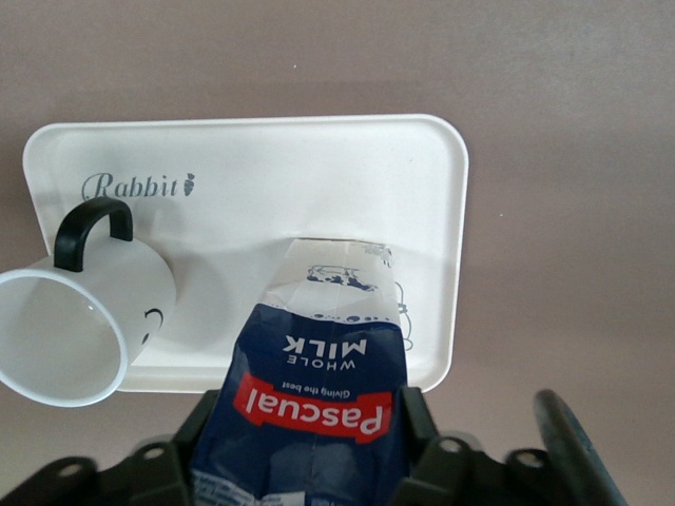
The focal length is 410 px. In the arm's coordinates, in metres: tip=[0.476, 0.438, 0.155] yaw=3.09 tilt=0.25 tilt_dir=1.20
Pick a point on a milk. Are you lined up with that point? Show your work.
Milk: pixel (316, 357)
Spot straight below the gripper: (339, 262)
Error right in the picture ~ 0.004 m
Error up in the picture ~ 0.027 m (measured in the arm's xy plane; from this camera angle, the point appears below the landing spot)
Picture right, in the arm's axes = (cos(yaw), sin(yaw)) = (cos(3.09), sin(3.09)) = (-0.999, 0.052)
Picture up, in the arm's axes = (-sin(yaw), cos(yaw)) = (-0.052, -0.999)
Move = error right * picture right + error up * picture up = 0.004 * (-0.999, 0.052) + 0.027 * (-0.052, -0.999) = (-0.005, -0.027) m
New position = tip + move = (0.476, 0.438) + (-0.005, -0.027) = (0.471, 0.411) m
Length of the move = sqrt((-0.005)**2 + (-0.027)**2) = 0.027 m
Lined up (within 0.02 m)? 0.027 >= 0.02, so no
